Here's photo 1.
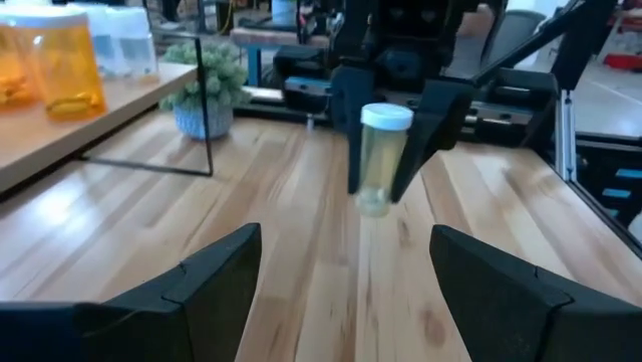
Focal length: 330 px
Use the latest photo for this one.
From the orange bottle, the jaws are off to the right as seen in the photo.
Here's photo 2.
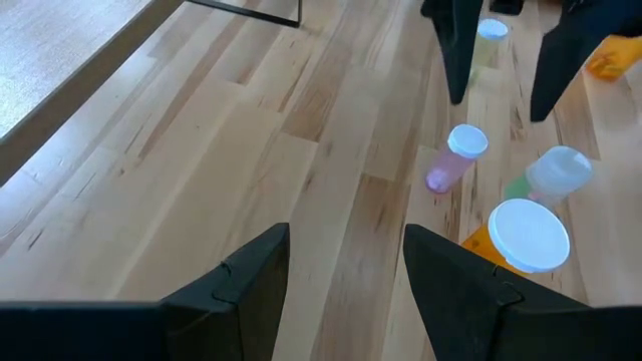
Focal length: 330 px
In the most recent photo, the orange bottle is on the right.
